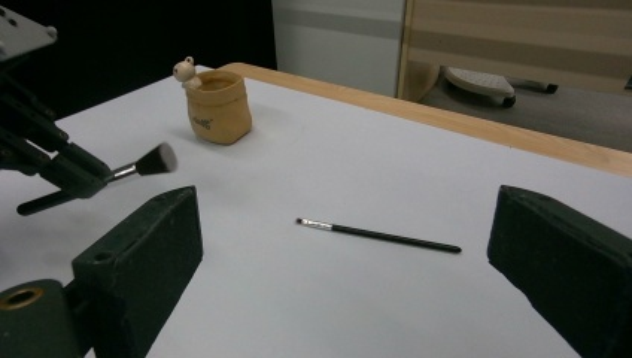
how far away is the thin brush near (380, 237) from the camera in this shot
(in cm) approx. 29.3 centimetres
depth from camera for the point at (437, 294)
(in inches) approx. 9.8 inches
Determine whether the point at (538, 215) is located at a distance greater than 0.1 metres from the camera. no
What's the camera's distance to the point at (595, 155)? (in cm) approx. 40.8 centimetres
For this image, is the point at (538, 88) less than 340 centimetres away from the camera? yes
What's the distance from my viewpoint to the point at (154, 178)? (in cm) approx. 38.2 centimetres
